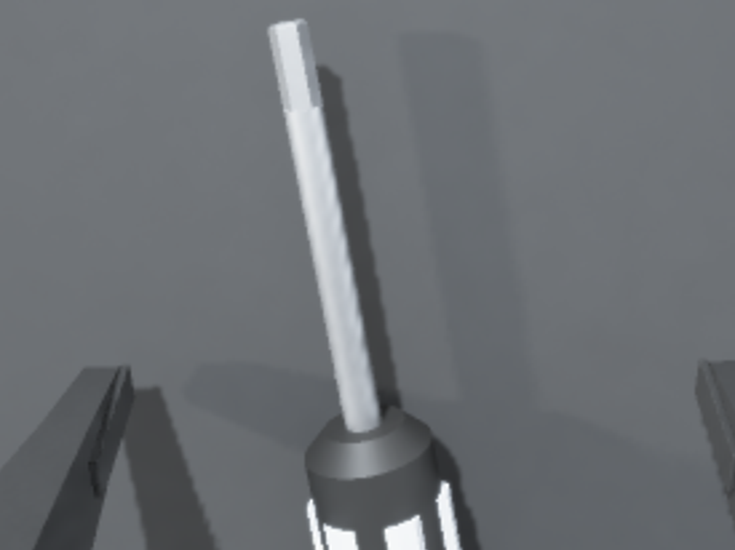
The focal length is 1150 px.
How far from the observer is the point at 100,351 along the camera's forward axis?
154 millimetres

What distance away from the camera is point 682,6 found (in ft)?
0.453

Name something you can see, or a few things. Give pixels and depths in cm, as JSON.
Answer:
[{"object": "screwdriver", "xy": [375, 481], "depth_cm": 14.0}]

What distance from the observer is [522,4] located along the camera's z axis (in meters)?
0.138

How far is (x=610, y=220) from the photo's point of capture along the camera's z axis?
147 millimetres
